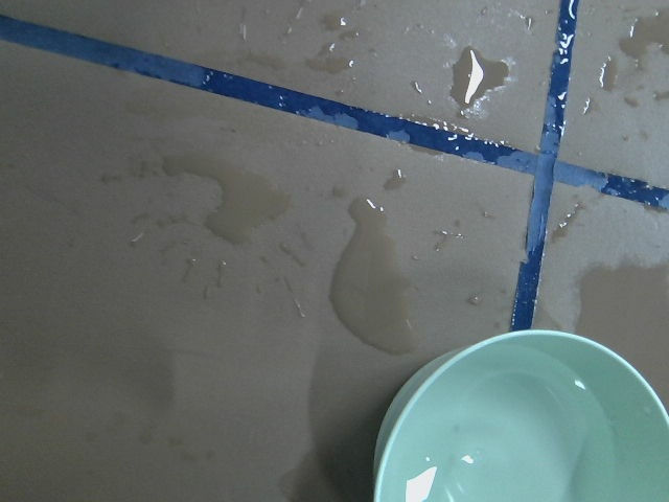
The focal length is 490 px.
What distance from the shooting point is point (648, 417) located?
18.6 centimetres

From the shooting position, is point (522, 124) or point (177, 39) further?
point (522, 124)

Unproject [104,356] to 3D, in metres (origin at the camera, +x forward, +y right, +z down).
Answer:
(0.192, -0.091, 0.040)

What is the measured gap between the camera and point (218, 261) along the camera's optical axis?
0.201m

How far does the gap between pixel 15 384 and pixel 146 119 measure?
0.379ft

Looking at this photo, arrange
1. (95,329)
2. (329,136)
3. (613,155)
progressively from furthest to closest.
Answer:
(613,155)
(329,136)
(95,329)

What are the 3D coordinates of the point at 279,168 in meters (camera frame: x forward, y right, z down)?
(0.208, -0.024, -0.036)

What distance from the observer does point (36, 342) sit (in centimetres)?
18.8

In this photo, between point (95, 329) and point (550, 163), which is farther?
point (550, 163)

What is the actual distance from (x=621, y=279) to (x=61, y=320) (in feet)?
0.813

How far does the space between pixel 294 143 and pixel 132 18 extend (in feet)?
0.276

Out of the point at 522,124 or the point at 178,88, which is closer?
the point at 178,88

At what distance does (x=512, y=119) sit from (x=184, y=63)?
0.149m

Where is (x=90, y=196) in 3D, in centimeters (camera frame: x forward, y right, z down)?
(19.5, -9.8, -2.3)

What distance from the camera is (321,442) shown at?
0.203 meters

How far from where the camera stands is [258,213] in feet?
0.674

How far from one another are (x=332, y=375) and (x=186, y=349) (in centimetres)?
6.1

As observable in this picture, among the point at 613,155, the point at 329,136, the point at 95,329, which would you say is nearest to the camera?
the point at 95,329

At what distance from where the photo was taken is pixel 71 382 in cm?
18.9

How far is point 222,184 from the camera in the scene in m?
0.204

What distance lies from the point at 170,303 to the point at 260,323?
1.46 inches

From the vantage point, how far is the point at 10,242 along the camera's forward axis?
18.9 cm

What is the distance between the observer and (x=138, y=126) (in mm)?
200
